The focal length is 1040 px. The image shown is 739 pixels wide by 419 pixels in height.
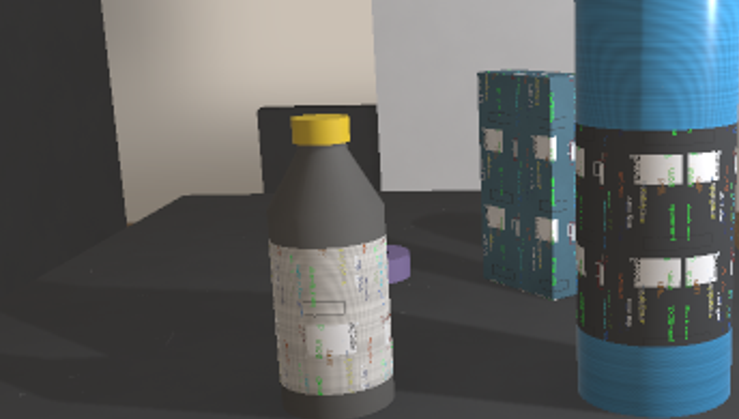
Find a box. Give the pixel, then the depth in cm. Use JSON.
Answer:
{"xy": [529, 179], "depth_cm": 76.7}

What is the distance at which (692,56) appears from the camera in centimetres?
49.9

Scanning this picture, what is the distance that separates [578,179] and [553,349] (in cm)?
15.1

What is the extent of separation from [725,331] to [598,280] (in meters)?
0.076

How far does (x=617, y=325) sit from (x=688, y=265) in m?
0.050

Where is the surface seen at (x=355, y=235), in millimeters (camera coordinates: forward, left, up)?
(554, 7, -13)

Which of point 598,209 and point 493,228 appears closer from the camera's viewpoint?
point 598,209

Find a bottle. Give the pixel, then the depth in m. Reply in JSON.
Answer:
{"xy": [656, 136], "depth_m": 0.508}

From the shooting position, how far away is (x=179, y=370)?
0.669m

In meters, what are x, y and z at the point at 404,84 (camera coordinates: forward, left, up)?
(1.930, -0.067, 0.228)

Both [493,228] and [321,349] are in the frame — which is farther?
[493,228]

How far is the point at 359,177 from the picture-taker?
22.26 inches

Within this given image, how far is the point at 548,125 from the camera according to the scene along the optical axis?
739 mm

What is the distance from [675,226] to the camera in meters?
0.515

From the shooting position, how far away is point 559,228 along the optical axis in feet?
2.479

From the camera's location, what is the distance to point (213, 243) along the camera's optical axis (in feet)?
3.338

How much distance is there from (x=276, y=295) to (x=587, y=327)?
17.0 centimetres

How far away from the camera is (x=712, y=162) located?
51.3 cm
